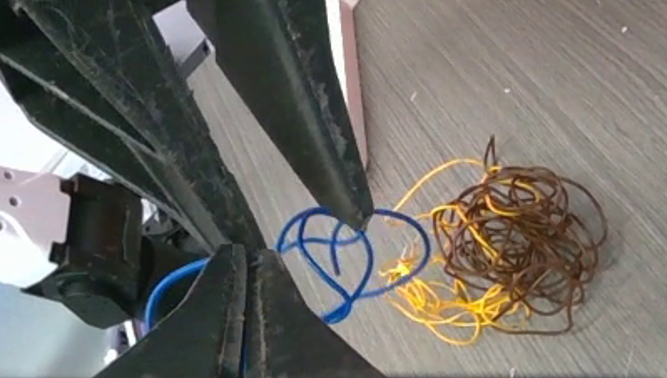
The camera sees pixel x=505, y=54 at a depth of 47 centimetres.
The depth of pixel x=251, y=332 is 10 centimetres.
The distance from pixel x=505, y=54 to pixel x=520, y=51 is 1 centimetre.
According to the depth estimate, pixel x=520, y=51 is 46 centimetres from the camera.
